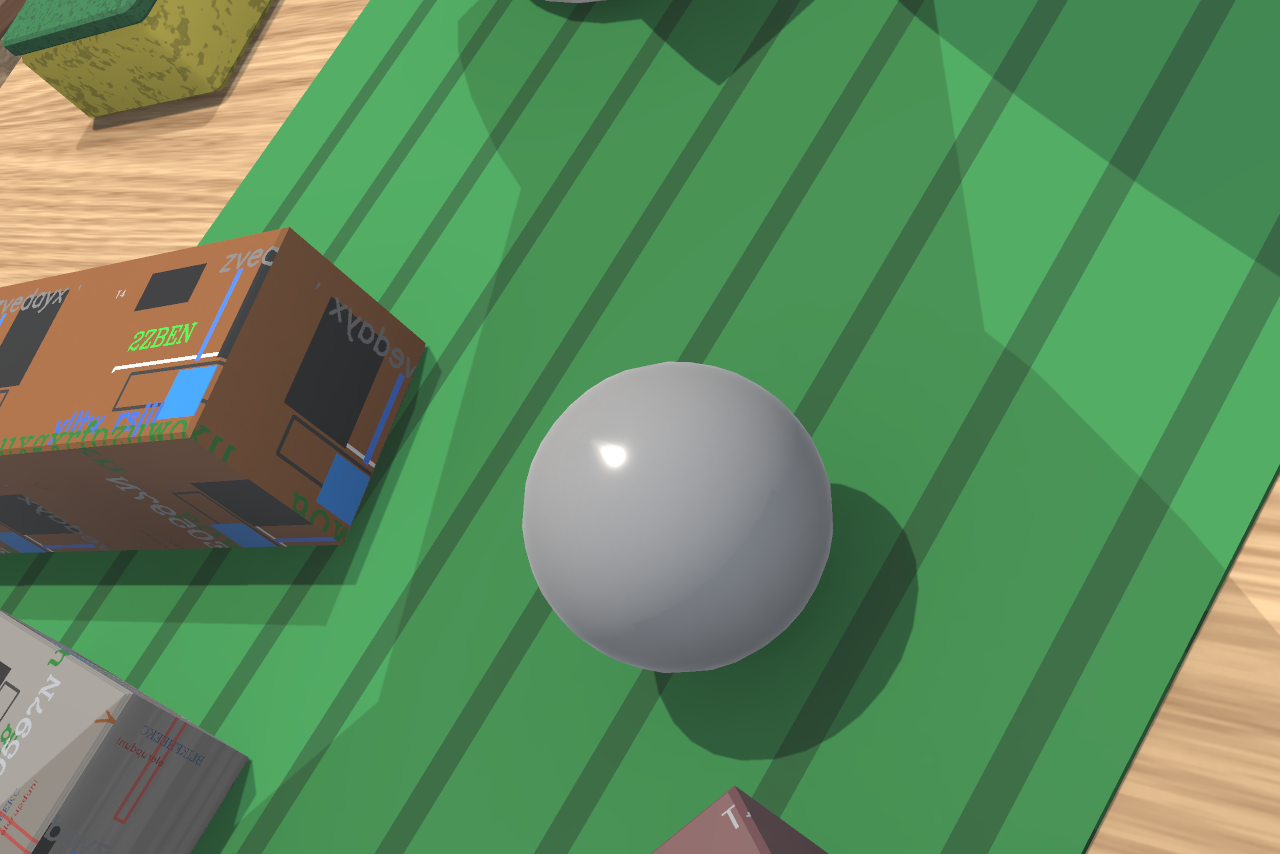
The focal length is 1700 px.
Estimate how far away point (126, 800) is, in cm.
28.1
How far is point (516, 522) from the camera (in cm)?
28.9
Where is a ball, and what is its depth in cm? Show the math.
Position in the image: (677, 517)
Endpoints: (523, 517), (832, 517)
Size in pixels = 832 - 523 = 309 px
Real size ≈ 4.1 cm
Depth = focal length * real size / size in pixels = 1700 * 4.1 / 309 = 22.6 cm
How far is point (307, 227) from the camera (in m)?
0.39
